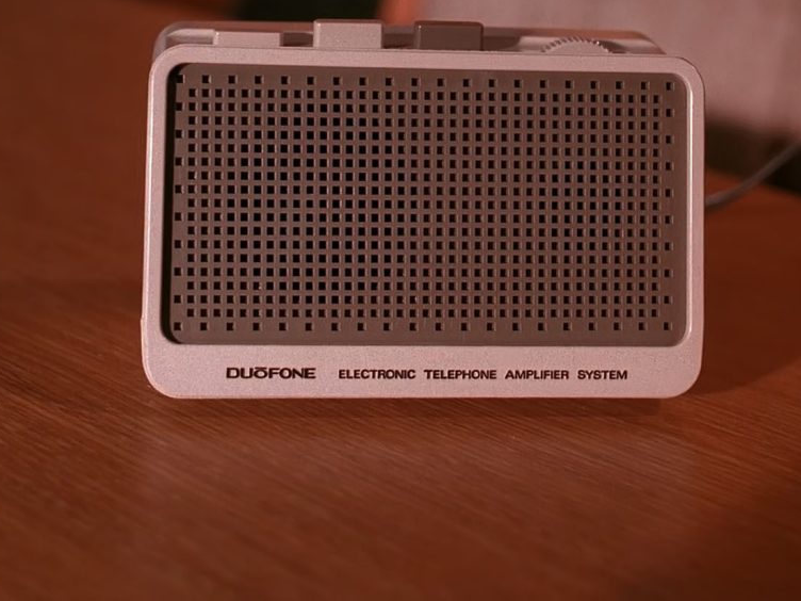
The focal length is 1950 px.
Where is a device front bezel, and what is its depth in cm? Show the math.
Pixel: (329, 359)
Edges: (146, 263), (700, 272)
Apparent span = sqrt((700 - 146)^2 + (272 - 263)^2) = 554 px
Actual span: about 14.4 cm
Distance from the camera = focal length * actual span / apparent span = 1950 * 14.4 / 554 = 50.7 cm
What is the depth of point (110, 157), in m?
0.697
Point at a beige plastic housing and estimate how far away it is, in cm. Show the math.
Pixel: (421, 213)
Edges: (150, 208), (700, 222)
Apparent span = sqrt((700 - 150)^2 + (222 - 208)^2) = 550 px
Actual span: about 14.3 cm
Distance from the camera = focal length * actual span / apparent span = 1950 * 14.3 / 550 = 50.7 cm
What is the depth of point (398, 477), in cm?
48.4
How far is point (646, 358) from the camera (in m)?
0.512
